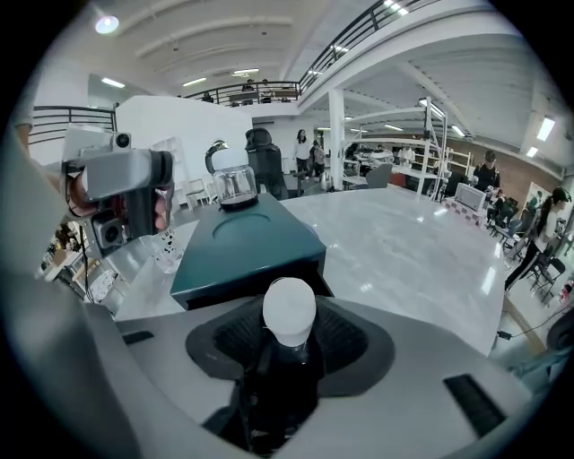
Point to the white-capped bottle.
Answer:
[290,312]

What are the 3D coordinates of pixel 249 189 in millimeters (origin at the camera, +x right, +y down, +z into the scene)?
(-73, -75, 237)

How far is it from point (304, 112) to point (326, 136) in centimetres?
126.9

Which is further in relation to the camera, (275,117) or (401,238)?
(275,117)

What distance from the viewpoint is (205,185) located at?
2.955 meters

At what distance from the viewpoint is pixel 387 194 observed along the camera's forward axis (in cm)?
56.8

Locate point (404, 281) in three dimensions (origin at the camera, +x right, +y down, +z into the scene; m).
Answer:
(0.204, 0.091, 0.190)

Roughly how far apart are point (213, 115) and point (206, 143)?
747mm

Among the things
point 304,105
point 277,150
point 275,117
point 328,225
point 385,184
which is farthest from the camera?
point 275,117

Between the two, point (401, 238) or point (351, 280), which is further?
point (401, 238)

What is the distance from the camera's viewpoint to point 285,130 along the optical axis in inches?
172.06

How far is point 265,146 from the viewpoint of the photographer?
3.669 ft

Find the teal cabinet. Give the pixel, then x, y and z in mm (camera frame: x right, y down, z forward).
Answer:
(246, 249), at (-48, 21, 144)

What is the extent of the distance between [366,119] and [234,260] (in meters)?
3.103

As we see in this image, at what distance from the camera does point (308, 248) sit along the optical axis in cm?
13.8

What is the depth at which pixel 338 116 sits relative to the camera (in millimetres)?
2378

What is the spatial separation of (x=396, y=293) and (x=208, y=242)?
0.293 m

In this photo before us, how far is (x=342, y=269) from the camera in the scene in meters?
0.234

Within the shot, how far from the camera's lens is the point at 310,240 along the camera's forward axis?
14.9 cm
